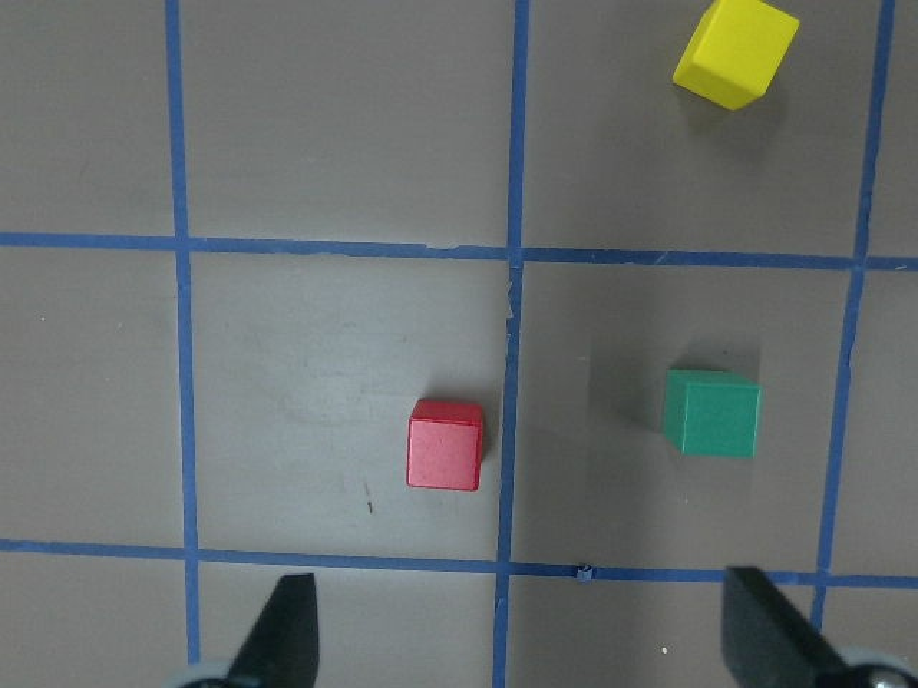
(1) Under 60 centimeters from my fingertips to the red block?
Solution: Yes
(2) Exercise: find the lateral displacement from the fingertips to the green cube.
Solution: 14.8 centimeters right
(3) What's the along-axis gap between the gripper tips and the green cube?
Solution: About 27.5 centimeters
